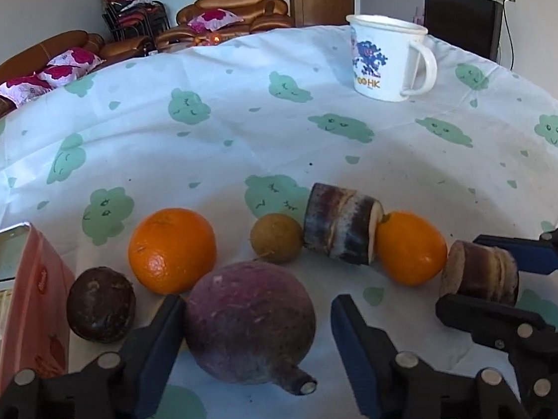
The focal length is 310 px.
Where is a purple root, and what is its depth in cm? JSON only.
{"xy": [250, 322], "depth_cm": 9.4}
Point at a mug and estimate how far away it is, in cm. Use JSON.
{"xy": [389, 57], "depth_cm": 27.4}
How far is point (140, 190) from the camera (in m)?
0.223
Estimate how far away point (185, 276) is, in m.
0.143
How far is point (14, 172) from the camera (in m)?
0.253
